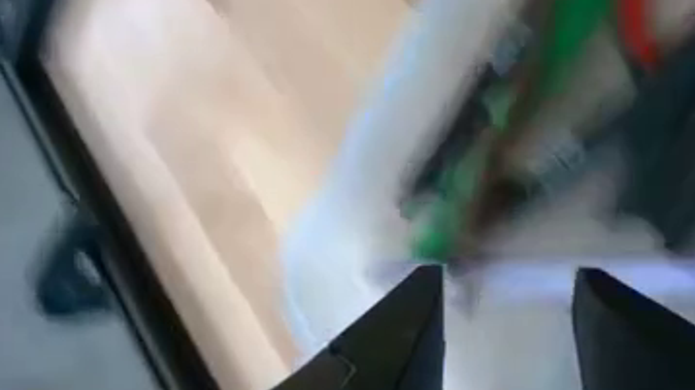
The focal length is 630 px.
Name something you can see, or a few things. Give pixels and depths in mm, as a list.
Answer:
- green pen (581, 6): 190 mm

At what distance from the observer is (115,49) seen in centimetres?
39.8

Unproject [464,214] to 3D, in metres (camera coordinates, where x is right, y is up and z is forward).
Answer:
(0.042, -0.007, 0.221)

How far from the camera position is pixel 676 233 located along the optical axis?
172 millimetres

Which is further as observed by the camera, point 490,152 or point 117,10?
point 117,10

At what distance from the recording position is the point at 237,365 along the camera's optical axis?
13.68 inches

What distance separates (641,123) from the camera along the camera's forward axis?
0.17 m

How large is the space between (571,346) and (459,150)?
3.18 inches

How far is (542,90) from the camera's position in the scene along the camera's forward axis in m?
0.20

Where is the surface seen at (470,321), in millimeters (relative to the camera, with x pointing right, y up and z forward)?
(49, -50, 246)

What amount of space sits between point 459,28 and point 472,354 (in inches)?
4.95

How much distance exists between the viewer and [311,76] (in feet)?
0.93

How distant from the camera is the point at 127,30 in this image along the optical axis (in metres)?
0.39

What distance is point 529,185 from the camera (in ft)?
0.70

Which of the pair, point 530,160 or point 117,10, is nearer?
point 530,160

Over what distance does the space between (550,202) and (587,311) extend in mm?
132

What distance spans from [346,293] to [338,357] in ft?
0.69

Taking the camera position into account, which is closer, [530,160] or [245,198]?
[530,160]
